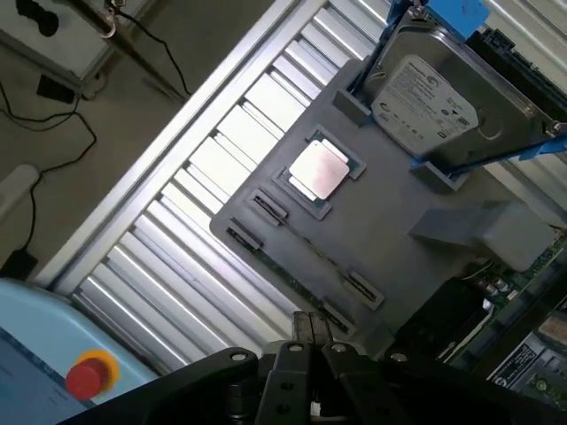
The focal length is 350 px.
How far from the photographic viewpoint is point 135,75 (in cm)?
119.8

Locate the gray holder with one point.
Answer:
(393, 217)

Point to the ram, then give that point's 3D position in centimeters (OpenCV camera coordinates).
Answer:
(291, 276), at (0.8, 5.5, 32.0)

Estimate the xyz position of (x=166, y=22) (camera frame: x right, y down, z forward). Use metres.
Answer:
(-0.393, -0.653, 1.161)

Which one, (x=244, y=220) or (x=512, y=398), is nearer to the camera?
(x=512, y=398)

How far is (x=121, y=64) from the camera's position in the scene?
1199 millimetres

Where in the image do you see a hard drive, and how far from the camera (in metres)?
[439,103], 0.216 metres

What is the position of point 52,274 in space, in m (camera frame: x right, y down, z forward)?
(-0.221, 0.056, 0.331)

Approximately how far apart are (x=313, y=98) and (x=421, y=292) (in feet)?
0.672

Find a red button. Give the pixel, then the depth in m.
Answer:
(87, 376), 0.272 m

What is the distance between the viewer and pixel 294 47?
0.326 meters

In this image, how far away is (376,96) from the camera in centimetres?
26.8

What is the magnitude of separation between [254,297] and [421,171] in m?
0.188

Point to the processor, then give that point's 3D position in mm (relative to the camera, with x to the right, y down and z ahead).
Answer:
(318, 169), at (31, -41, 305)

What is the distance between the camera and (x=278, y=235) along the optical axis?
320 mm

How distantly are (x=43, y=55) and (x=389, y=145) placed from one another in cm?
110.8

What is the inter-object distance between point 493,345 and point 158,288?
12.35 inches

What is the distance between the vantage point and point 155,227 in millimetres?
332

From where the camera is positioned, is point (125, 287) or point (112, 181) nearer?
point (125, 287)

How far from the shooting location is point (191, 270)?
0.332 m

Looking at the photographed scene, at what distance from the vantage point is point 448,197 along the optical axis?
1.040 ft

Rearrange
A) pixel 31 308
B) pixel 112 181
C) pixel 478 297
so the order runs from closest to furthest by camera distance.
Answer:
pixel 478 297 → pixel 31 308 → pixel 112 181
